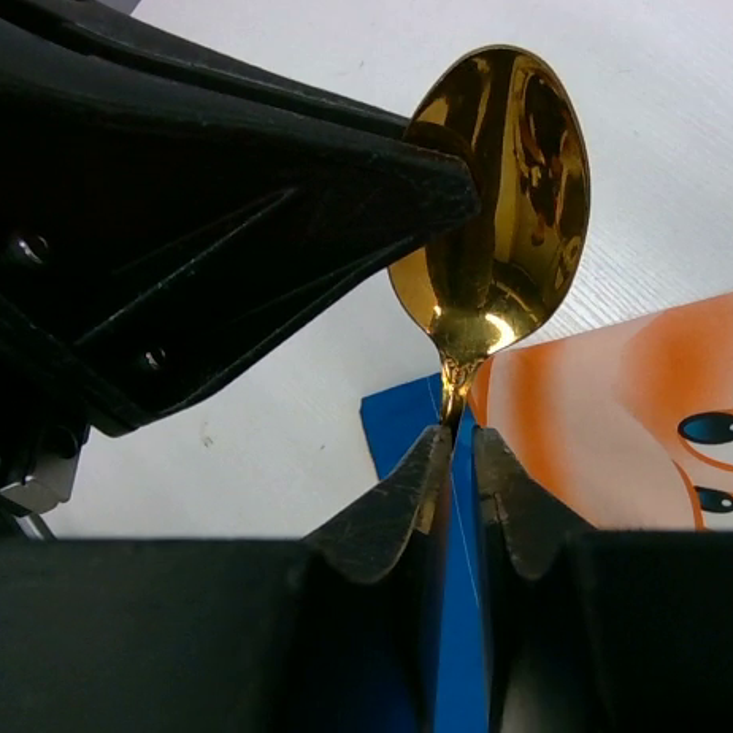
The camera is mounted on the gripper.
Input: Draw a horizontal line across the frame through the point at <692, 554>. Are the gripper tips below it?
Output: no
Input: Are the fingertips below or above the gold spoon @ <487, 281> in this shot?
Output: below
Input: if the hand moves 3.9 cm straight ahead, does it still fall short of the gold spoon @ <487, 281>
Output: no
